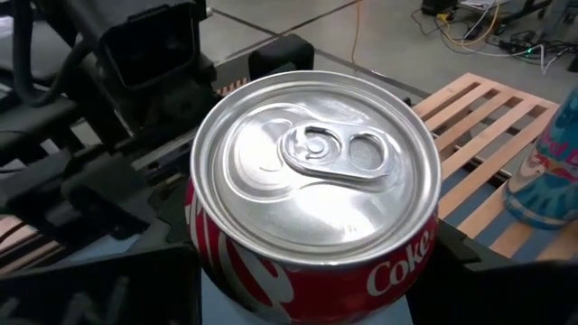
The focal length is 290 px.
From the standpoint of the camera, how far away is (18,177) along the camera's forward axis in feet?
0.451

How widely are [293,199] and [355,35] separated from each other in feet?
10.682

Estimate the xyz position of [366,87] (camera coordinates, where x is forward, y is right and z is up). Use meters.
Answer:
(0.088, 0.022, 0.023)

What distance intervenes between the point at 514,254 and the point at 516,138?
15.2cm

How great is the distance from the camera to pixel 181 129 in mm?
154

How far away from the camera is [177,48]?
0.147 m

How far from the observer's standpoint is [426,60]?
2437 millimetres

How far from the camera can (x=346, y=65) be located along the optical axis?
2.558 metres

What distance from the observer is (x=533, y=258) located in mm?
225

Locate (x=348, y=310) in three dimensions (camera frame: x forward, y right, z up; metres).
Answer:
(0.068, 0.013, -0.034)

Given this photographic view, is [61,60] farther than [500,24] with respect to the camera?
No

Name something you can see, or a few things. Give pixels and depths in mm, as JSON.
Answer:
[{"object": "silver lid", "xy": [316, 171], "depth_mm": 70}]

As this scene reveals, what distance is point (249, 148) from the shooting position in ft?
0.241

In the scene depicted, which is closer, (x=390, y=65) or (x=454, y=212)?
(x=454, y=212)

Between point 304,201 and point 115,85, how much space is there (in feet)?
0.401

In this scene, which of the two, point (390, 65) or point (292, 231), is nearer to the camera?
point (292, 231)

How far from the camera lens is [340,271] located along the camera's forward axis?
62mm

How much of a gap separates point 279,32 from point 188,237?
11.508 ft
